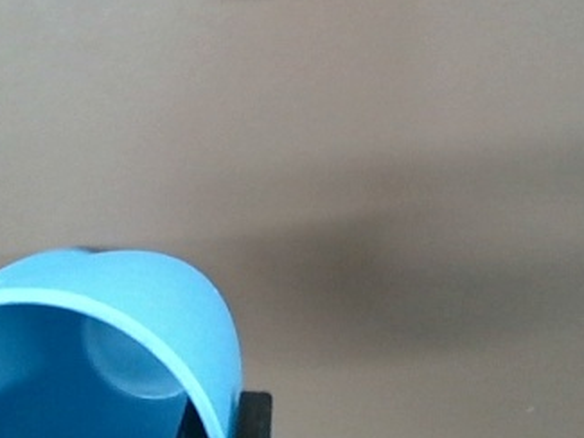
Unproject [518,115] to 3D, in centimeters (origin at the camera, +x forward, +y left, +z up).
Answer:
(38.9, -12.7, 5.8)

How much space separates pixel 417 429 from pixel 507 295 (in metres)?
0.099

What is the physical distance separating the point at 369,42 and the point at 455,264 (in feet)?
0.451

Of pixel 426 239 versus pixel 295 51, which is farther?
pixel 426 239

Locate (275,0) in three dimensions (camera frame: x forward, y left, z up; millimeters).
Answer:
(371, 9, 119)

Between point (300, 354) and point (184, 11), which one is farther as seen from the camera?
point (300, 354)

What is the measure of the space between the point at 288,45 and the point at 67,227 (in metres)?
0.163

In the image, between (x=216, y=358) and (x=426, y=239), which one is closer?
(x=216, y=358)

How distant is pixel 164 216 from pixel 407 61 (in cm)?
16.2

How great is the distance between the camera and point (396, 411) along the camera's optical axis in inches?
16.83

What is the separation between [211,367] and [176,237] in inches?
10.15

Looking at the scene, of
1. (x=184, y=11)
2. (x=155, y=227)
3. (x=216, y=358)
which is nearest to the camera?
(x=216, y=358)

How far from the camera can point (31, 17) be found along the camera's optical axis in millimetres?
370

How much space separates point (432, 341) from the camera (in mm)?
418

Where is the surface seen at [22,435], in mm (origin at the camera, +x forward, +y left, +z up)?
(196, 76, -60)

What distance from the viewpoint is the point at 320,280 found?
40.8cm

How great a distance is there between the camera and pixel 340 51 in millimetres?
379

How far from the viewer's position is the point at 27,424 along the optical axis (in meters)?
0.200

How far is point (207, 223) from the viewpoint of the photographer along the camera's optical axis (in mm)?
399

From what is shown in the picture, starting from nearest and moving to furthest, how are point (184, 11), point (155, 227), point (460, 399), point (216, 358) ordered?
point (216, 358) < point (184, 11) < point (155, 227) < point (460, 399)

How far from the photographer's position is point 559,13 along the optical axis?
1.235ft

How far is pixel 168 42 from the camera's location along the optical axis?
0.375 m

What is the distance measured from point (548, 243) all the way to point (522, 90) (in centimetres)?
9.0
